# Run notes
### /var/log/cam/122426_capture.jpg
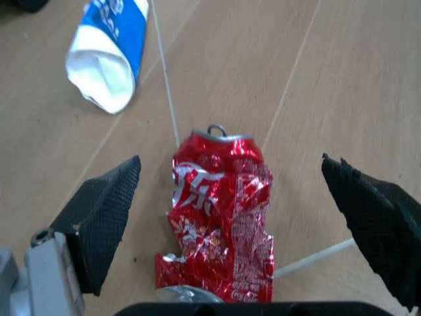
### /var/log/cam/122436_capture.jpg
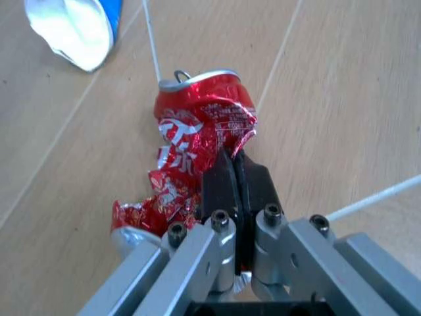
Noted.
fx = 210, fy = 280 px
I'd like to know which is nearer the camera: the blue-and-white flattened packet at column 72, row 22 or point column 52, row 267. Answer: Point column 52, row 267
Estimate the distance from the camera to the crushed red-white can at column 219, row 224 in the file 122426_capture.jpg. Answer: About 157 millimetres
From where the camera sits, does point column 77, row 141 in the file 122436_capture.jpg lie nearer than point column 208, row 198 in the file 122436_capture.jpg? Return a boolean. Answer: False
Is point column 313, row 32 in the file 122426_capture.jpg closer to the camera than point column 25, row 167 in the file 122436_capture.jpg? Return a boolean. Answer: False
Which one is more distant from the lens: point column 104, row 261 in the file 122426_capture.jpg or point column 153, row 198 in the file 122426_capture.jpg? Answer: Point column 153, row 198 in the file 122426_capture.jpg
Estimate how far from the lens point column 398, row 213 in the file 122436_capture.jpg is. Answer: About 139 millimetres
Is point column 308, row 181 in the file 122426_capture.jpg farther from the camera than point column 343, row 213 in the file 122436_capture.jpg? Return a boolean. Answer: True
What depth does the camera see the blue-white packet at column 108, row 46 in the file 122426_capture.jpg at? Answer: About 199 millimetres
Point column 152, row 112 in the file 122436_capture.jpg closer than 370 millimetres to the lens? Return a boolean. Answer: True
